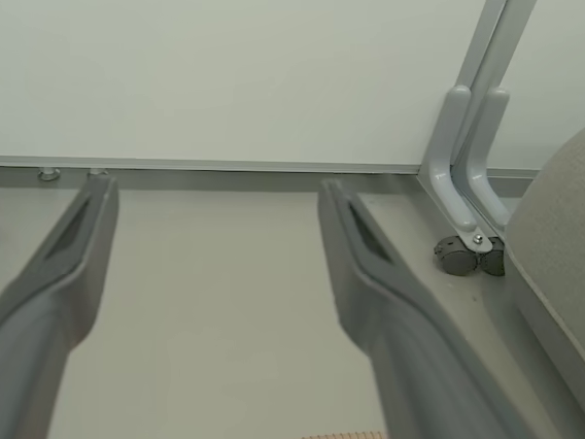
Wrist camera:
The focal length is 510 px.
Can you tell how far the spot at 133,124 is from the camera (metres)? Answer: About 0.828 m.
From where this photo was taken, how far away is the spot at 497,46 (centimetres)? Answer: About 88.7 cm.
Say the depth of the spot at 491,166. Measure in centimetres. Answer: About 105.2 cm.
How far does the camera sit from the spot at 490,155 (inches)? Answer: About 40.7 in.
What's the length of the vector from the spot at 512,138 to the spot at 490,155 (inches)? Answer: About 1.8 in.
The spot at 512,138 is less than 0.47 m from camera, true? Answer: No.
